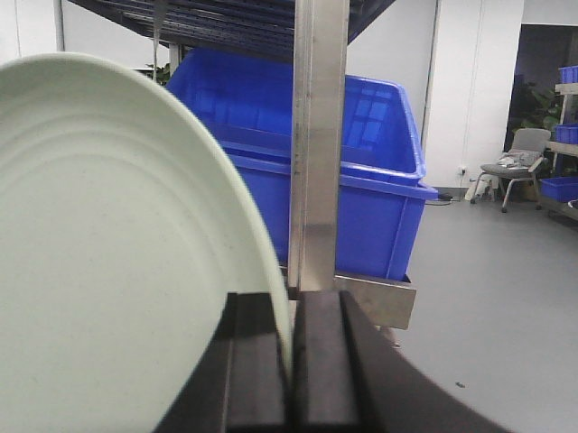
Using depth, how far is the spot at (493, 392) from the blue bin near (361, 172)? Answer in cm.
Estimated: 140.7 centimetres.

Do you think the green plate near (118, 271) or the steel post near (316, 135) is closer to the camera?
That's the green plate.

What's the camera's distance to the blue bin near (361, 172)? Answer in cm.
Estimated at 67.1 centimetres.

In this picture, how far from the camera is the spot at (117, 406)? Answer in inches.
6.0 inches from the camera.

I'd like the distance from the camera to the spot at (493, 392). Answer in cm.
It's 166.6 centimetres away.

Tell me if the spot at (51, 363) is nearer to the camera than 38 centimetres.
Yes

